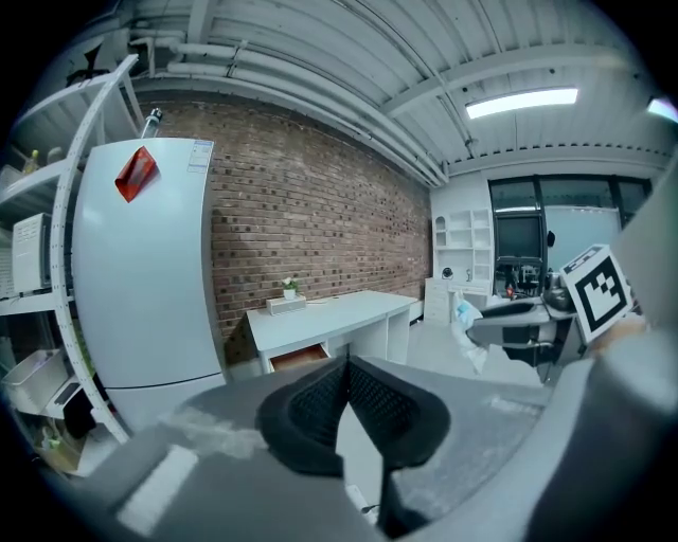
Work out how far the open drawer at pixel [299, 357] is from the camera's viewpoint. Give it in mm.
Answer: 803 mm
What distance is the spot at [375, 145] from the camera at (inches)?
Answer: 65.1 in
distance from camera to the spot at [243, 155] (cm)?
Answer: 89.3 cm
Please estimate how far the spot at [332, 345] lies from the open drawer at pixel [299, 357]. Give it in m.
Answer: 0.579 m
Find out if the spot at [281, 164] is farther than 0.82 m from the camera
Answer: Yes
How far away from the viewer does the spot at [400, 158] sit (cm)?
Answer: 184.8 cm
